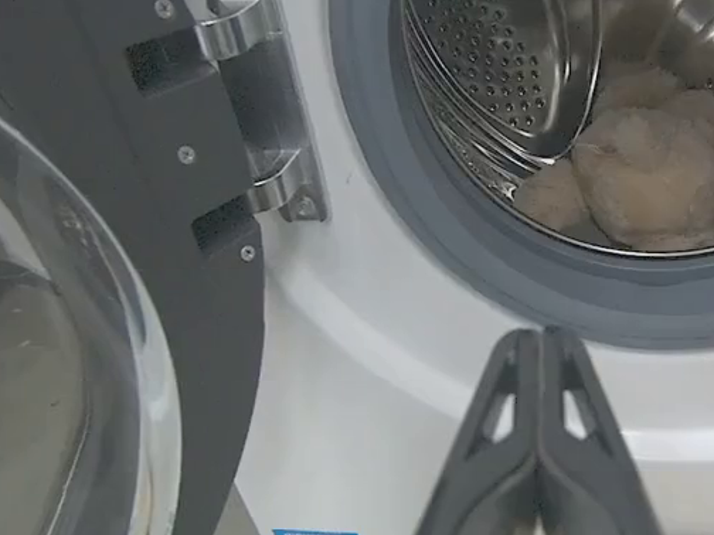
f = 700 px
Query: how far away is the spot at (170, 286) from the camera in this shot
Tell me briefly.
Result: Measured from the camera, the spot at (170, 286) is 33.2 centimetres away.
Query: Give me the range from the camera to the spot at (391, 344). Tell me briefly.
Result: The z-distance from the camera to the spot at (391, 344) is 44.6 centimetres.
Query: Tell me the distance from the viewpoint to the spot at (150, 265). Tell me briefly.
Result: The distance between the lens and the spot at (150, 265) is 32.2 centimetres.
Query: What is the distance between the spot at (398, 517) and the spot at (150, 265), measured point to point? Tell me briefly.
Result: Between the spot at (398, 517) and the spot at (150, 265), the distance is 29.3 centimetres.
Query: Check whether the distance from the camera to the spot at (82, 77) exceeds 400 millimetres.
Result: no
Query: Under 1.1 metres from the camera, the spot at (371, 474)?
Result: yes
